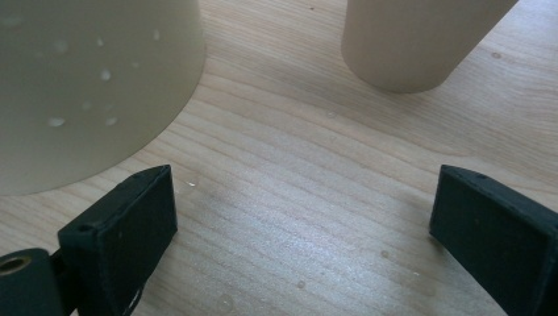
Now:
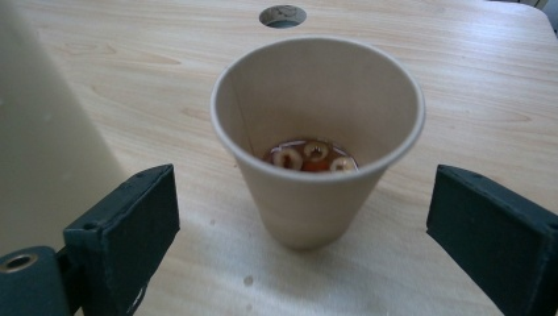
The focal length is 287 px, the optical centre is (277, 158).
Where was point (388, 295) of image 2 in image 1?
[491, 144]
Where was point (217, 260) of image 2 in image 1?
[294, 90]
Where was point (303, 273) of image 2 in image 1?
[393, 113]
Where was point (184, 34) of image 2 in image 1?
out of view
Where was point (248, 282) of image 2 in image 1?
[329, 114]
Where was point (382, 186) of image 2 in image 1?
[485, 45]
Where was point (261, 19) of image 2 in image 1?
out of view
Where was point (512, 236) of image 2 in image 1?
on the gripper
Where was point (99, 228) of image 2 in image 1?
on the gripper
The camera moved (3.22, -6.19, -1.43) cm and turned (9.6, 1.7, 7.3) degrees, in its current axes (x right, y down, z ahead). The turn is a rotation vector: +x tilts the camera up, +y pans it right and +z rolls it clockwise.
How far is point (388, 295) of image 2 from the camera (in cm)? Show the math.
Same point in image 1: (491, 144)
Lens distortion: small
Corrected for the turn = (491, 144) rotated by (-9.6, -1.7, -7.3) degrees = (477, 166)
Disparity in y = 166 − 295 = -129 px
Pixels from centre = 166 − 158 = 8 px
Depth = (focal length × move down − pixels from centre × move ahead) / disparity = (287 × (-6.19) − 8 × (-1.43)) / (-129) = (-1776.53 − (-11.44)) / (-129) = -1765.09 / (-129) = 13.7 cm
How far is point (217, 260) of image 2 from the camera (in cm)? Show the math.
Same point in image 1: (294, 90)
Lens distortion: small
Corrected for the turn = (294, 90) rotated by (-9.6, -1.7, -7.3) degrees = (280, 138)
Disparity in y = 138 − 260 = -122 px
Pixels from centre = 138 − 158 = -20 px
Depth = (focal length × move down − pixels from centre × move ahead) / disparity = (287 × (-6.19) − (-20) × (-1.43)) / (-122) = (-1776.53 − 28.6) / (-122) = -1805.13 / (-122) = 14.8 cm
